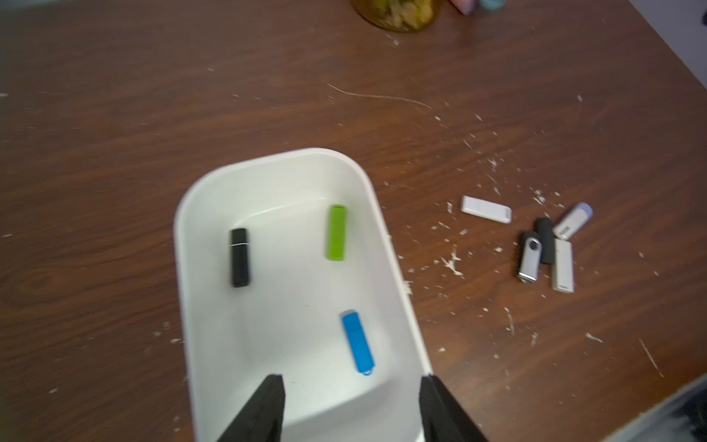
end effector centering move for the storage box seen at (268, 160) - 0.078m to the left, then 0.042m up
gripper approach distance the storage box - 0.168m
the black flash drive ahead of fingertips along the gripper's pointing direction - 0.154m
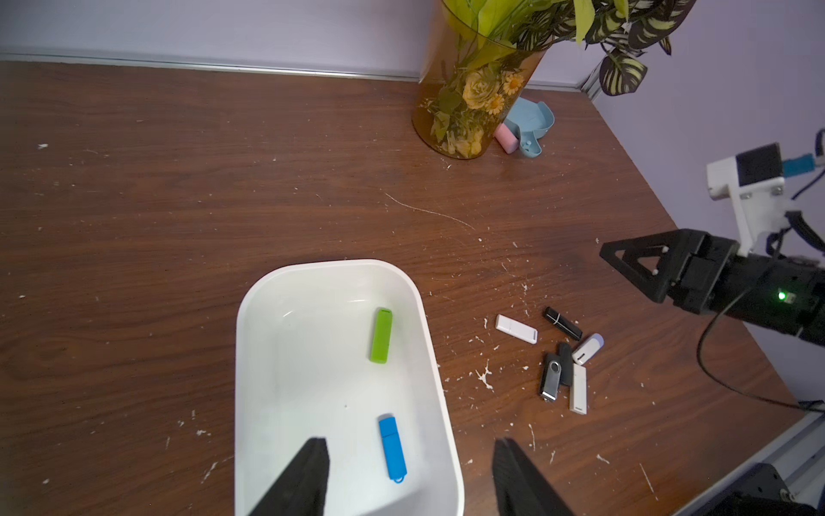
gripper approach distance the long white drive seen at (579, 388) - 0.205m
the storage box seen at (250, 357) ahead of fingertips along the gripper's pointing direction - 0.139m
